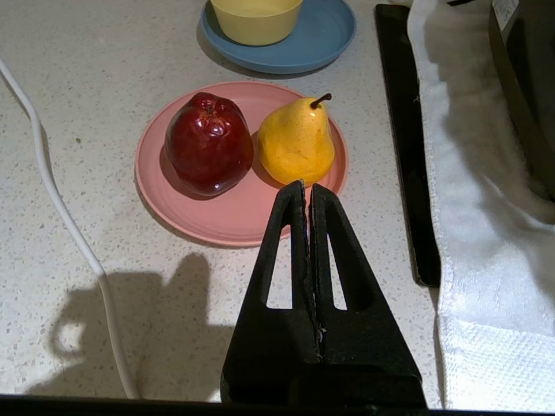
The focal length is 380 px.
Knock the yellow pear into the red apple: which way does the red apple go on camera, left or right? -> left
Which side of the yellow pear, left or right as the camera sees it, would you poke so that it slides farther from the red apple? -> left
